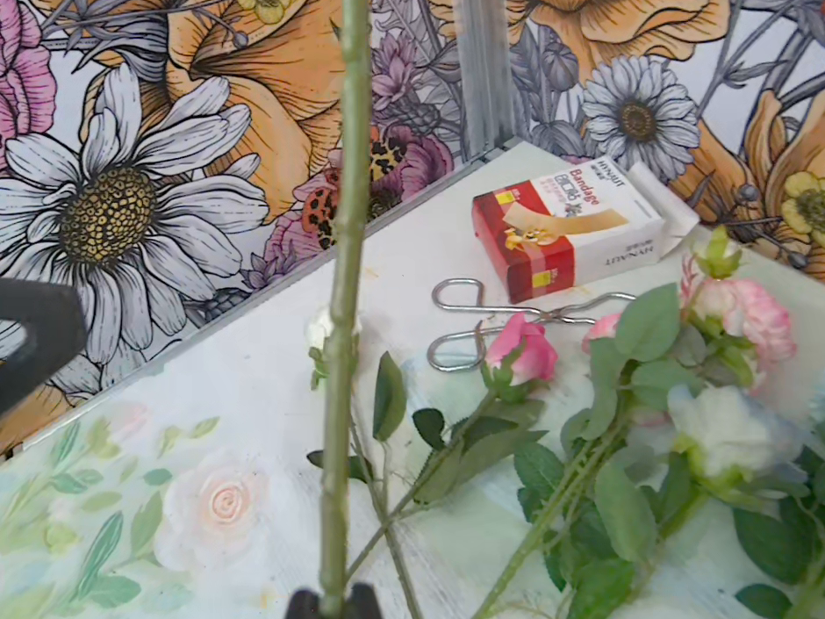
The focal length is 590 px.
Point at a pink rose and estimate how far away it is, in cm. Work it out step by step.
Pixel: (522, 341)
Endpoints: (499, 334), (552, 374)
Size in pixels = sqrt((552 - 499)^2 + (374 - 334)^2) = 66 px
Physical size: about 4.8 cm
Distance from the camera = focal length * physical size / size in pixels = 590 * 4.8 / 66 = 42.9 cm
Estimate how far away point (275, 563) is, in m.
0.418
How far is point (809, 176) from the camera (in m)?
0.442
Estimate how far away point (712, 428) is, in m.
0.348
